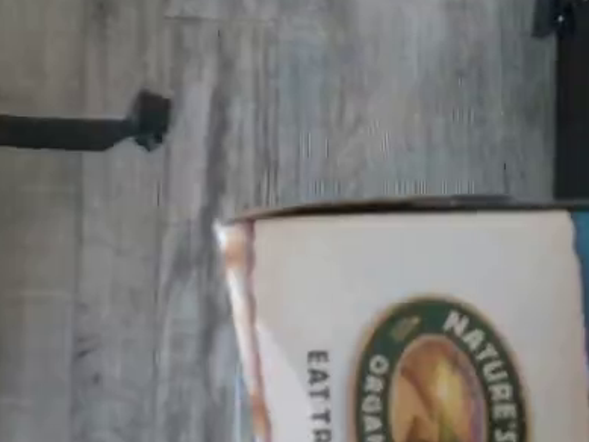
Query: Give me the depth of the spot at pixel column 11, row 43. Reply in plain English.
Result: Its depth is about 21.3 inches.
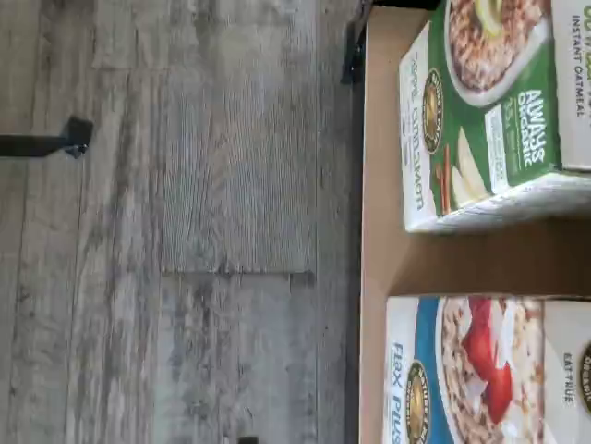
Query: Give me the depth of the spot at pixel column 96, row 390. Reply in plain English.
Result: Its depth is about 18.2 inches.
